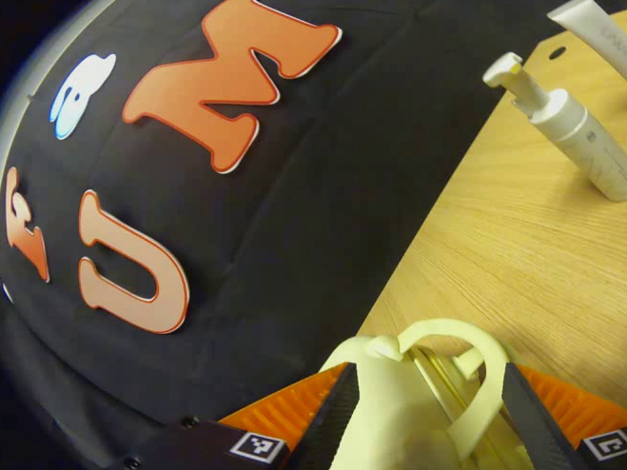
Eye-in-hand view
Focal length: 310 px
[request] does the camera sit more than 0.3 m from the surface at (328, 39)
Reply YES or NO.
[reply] YES
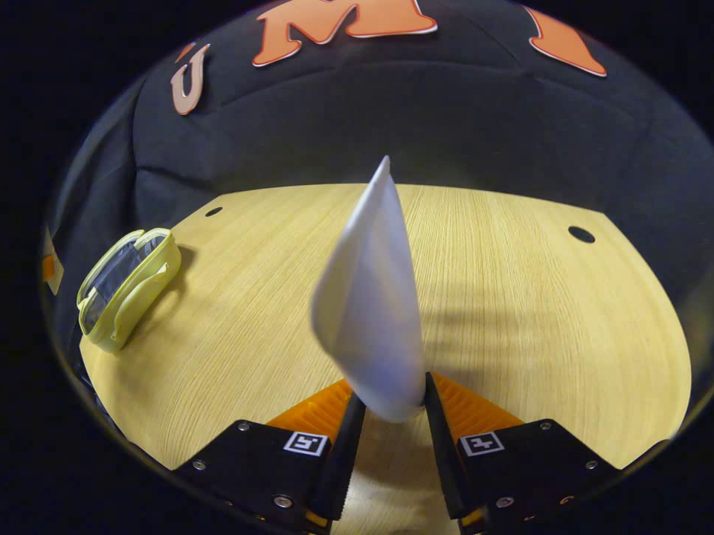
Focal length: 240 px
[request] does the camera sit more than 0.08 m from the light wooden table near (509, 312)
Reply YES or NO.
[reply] YES
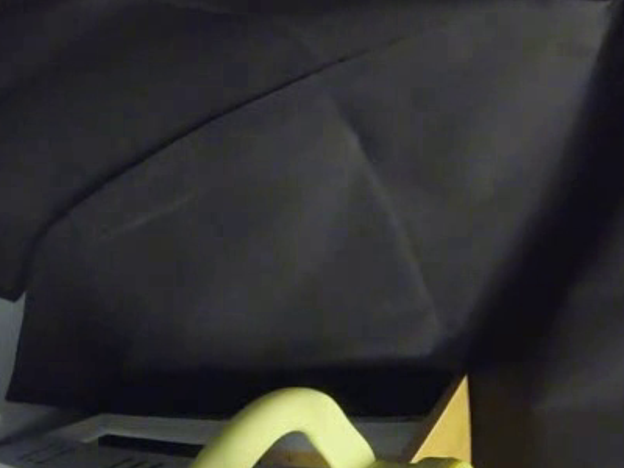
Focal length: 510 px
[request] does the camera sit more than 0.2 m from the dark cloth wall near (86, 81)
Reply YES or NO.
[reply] YES
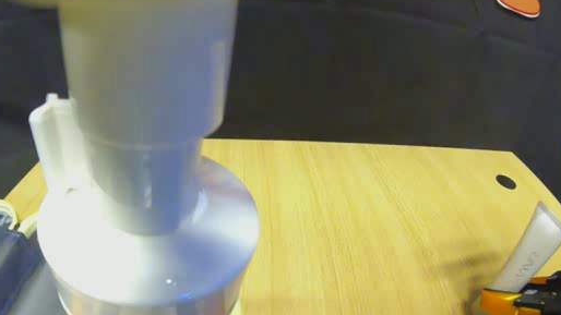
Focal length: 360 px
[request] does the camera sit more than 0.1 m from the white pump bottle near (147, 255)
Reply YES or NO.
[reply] NO
